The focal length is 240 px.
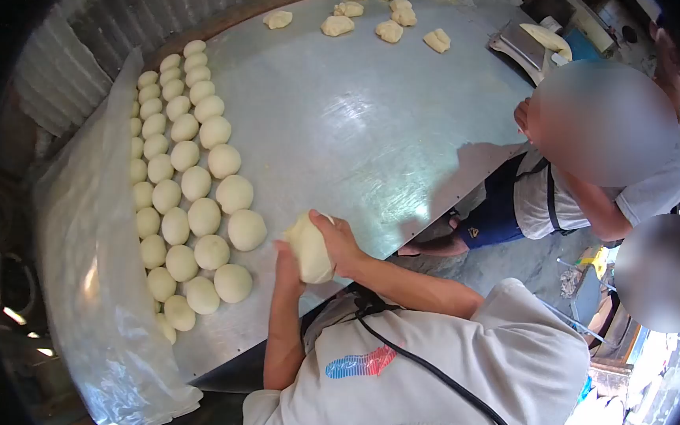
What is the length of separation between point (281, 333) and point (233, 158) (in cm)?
40.0

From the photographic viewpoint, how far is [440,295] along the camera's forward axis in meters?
0.333

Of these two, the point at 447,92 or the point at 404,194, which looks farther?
the point at 447,92

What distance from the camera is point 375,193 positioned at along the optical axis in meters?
0.555

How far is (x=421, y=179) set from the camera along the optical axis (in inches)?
22.47

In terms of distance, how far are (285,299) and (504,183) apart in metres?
0.707

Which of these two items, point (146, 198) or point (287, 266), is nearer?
point (287, 266)

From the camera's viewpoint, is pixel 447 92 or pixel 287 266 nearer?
pixel 287 266

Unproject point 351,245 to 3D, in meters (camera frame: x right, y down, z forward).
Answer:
(0.017, 0.050, 0.376)

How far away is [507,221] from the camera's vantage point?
0.624 m

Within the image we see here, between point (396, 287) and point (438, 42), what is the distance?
83.0 centimetres

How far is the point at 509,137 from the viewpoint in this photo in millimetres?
620

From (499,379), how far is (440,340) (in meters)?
0.083

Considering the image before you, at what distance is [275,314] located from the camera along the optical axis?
365 millimetres

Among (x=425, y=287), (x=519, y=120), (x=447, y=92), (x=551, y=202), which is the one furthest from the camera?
(x=447, y=92)

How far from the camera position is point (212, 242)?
46.8cm

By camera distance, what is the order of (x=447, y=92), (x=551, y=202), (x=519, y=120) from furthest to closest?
(x=447, y=92) > (x=551, y=202) > (x=519, y=120)

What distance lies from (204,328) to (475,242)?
881mm

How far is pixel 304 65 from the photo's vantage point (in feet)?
2.056

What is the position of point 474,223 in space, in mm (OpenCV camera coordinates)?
(481, 36, 779)

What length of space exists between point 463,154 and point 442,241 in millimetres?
508

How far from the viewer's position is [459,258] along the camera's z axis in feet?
4.309

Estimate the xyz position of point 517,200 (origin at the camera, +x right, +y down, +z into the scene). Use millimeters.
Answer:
(520, -41, 575)
